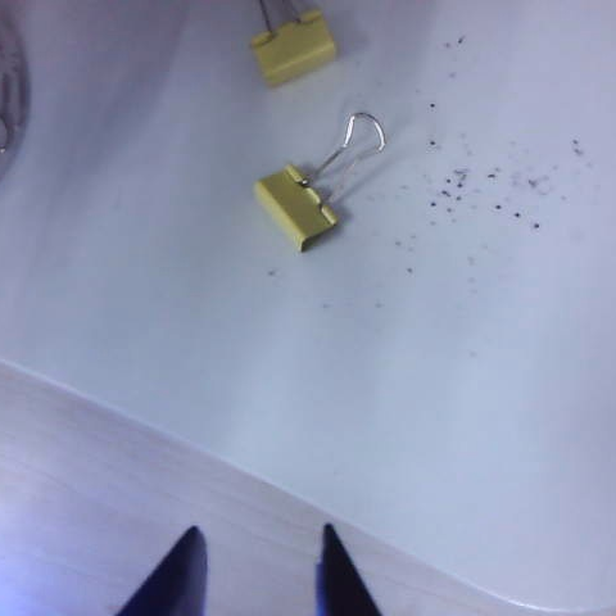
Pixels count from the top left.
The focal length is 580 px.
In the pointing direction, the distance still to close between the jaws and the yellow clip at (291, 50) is fifteen centimetres.
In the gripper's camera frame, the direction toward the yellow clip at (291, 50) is up.
